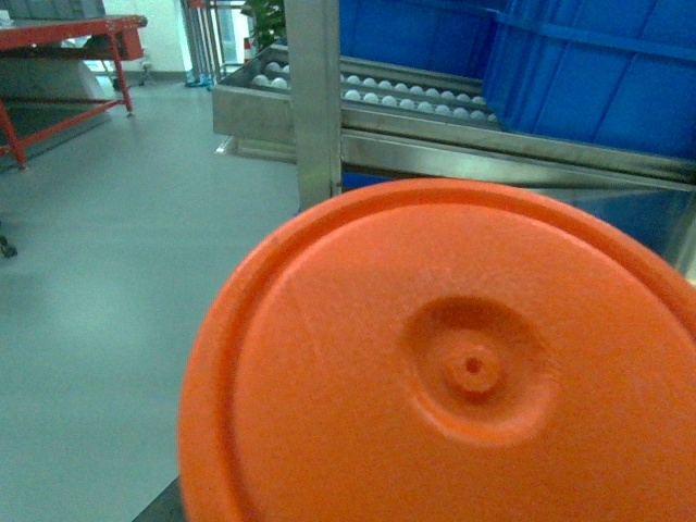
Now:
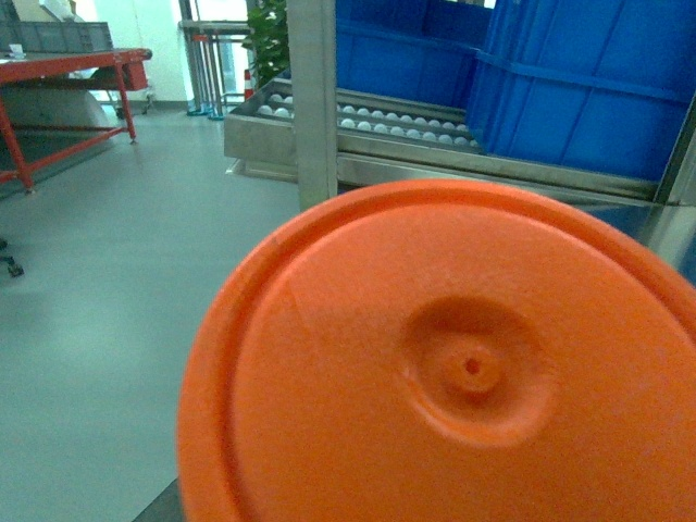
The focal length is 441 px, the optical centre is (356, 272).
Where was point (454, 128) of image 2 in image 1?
[469, 101]
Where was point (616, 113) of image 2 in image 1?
[660, 83]
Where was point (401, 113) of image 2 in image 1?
[412, 84]
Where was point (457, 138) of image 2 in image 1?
[473, 112]
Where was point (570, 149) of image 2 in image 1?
[605, 124]
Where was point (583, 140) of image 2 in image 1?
[619, 115]
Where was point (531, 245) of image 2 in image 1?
moved
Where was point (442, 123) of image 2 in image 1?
[456, 95]
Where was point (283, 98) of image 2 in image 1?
[281, 67]
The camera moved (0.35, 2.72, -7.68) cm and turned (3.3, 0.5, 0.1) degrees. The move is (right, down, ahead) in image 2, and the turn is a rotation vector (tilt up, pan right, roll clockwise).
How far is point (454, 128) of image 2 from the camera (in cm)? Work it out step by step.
In image 1: (469, 101)
Lens distortion: small
Without the rotation = (469, 101) rotated by (-3.3, -0.5, -0.1) degrees = (462, 130)
Shift in x = 462 - 454 = 8 px, too small to triangulate
Depth: about 109.0 cm
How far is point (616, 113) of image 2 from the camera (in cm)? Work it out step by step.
In image 1: (660, 83)
Lens distortion: small
Without the rotation = (660, 83) rotated by (-3.3, -0.5, -0.1) degrees = (647, 113)
Shift in x = 647 - 616 = 31 px
Pixels from centre = 647 - 356 = 291 px
Depth = (focal length * move right - pixels from centre * move ahead) / shift = (441 * 0.35 - 291 * (-7.68)) / 31 = (154.35 - (-2234.88)) / 31 = 2389.23 / 31 = 77.1 cm
